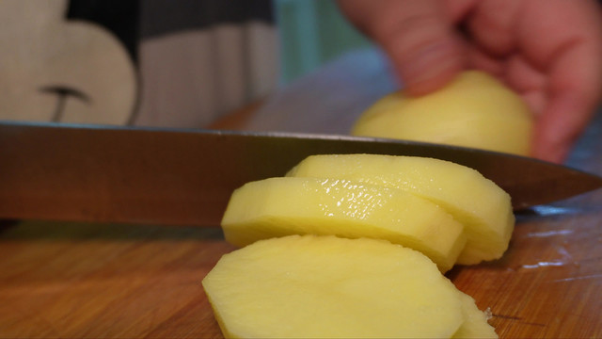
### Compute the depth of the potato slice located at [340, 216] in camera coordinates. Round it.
The camera sees the potato slice located at [340, 216] at a depth of 23 centimeters.

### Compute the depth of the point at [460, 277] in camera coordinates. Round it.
The camera sees the point at [460, 277] at a depth of 25 centimeters.

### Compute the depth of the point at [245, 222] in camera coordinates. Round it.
The camera sees the point at [245, 222] at a depth of 24 centimeters.

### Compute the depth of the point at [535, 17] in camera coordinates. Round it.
The camera sees the point at [535, 17] at a depth of 31 centimeters.

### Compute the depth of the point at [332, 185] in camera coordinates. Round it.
The camera sees the point at [332, 185] at a depth of 23 centimeters.

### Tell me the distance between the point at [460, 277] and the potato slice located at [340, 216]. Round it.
The vector from the point at [460, 277] to the potato slice located at [340, 216] has a length of 5 centimeters.

